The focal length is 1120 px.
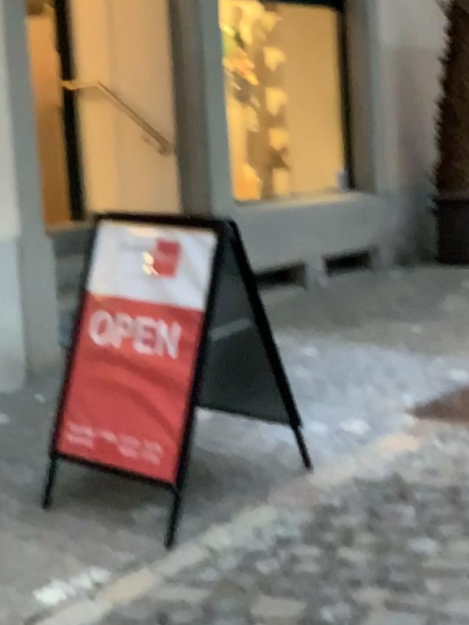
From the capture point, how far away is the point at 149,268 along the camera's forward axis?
3796mm

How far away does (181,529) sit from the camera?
148 inches

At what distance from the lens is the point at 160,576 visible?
341 cm

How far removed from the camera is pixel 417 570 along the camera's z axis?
3.22 m

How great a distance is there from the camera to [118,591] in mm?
3326

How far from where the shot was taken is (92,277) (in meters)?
3.96

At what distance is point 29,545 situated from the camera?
146 inches

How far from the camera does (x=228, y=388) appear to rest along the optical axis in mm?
4103

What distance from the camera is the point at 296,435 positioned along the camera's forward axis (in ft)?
14.1
